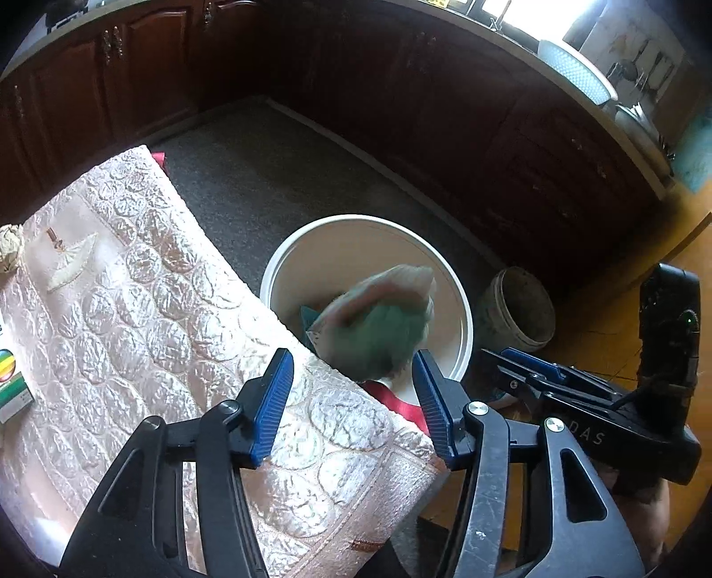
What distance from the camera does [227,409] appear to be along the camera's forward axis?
0.073 meters

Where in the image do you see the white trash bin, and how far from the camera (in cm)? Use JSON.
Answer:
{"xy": [356, 219], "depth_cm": 35.9}

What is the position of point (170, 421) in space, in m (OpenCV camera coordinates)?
(-0.109, 0.079, 0.125)

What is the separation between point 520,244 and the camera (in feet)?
3.073

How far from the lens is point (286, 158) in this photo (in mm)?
1081

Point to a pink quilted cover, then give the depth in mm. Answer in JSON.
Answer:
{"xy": [133, 311], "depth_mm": 152}

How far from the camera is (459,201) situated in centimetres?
101.0

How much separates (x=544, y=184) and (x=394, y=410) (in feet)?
3.158

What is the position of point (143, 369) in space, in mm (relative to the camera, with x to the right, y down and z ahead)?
(-137, 51, 137)

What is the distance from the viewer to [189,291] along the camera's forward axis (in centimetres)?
16.5

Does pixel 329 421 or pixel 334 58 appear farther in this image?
pixel 334 58

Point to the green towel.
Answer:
(378, 325)

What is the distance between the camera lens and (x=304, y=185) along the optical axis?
102.9cm

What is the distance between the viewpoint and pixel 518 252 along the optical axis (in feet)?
3.158

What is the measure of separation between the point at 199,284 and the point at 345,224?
0.231 meters

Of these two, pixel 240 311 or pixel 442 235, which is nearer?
pixel 240 311

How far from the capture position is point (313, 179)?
1.056 metres

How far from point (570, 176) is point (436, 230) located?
0.602 m

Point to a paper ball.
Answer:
(10, 248)

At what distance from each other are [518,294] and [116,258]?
1024mm

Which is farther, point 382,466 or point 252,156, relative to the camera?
point 252,156

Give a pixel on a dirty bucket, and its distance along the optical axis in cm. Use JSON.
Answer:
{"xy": [520, 306], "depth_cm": 84.0}

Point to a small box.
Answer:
[10,383]
